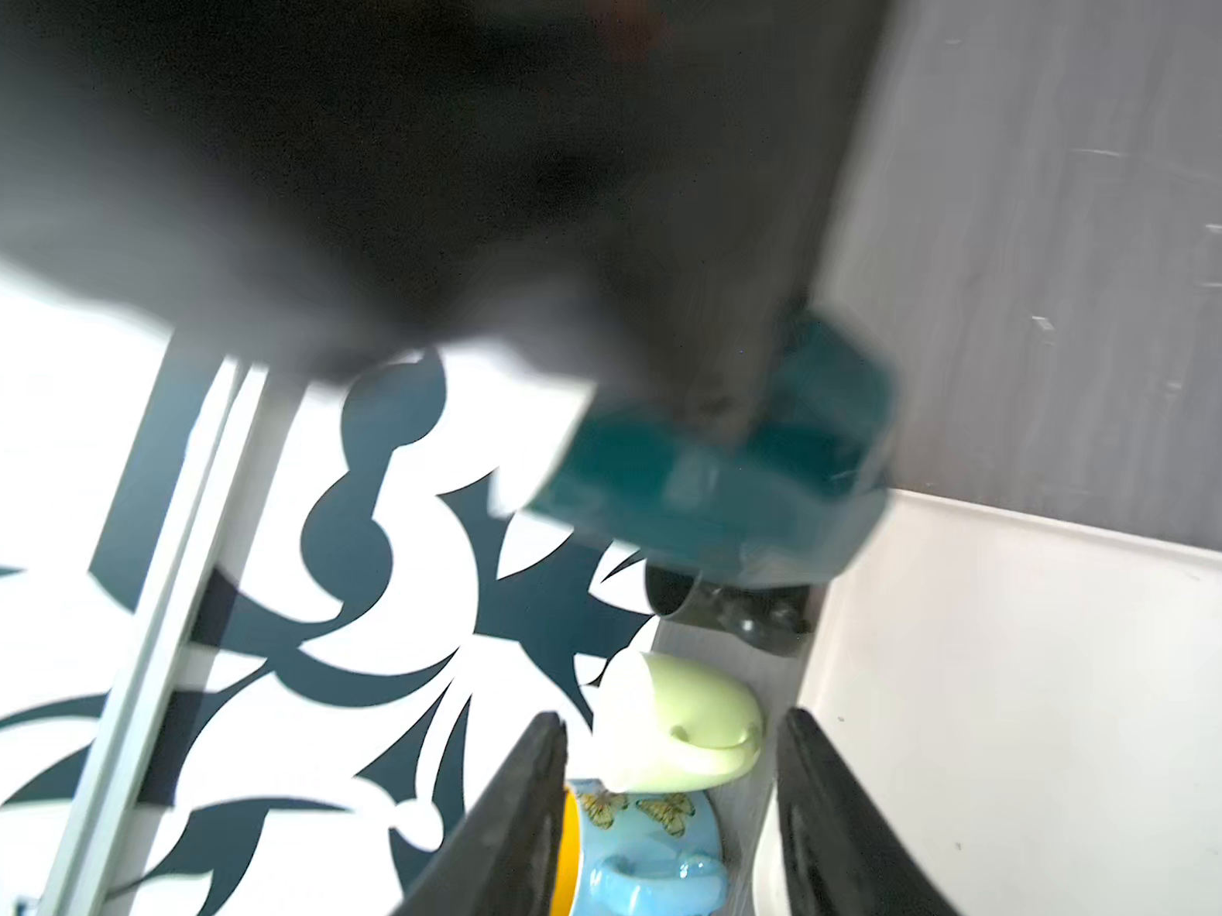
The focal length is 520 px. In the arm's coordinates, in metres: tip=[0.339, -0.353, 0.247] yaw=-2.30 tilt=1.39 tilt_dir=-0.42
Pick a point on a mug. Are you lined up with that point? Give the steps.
Mug: pixel (676, 730)
Where the gripper would land if it went straight down: (1212, 838)
Error right in the picture ≈ -0.210 m
Error up in the picture ≈ 0.073 m
Picture right, in the arm's axes = (cos(yaw), sin(yaw)) = (cos(-2.30), sin(-2.30)) = (-0.666, -0.746)
Picture up, in the arm's axes = (-sin(yaw), cos(yaw)) = (0.746, -0.666)
Move = error right · picture right + error up · picture up = -0.210 · (-0.666, -0.746) + 0.073 · (0.746, -0.666) = (0.194, 0.108) m
New position = tip + move = (0.339, -0.353) + (0.194, 0.108) = (0.533, -0.245) m
Length of the move = √(0.194² + 0.108²) = 0.222 m
Lined up (within 0.02 m)? 0.222 ≥ 0.02, so no
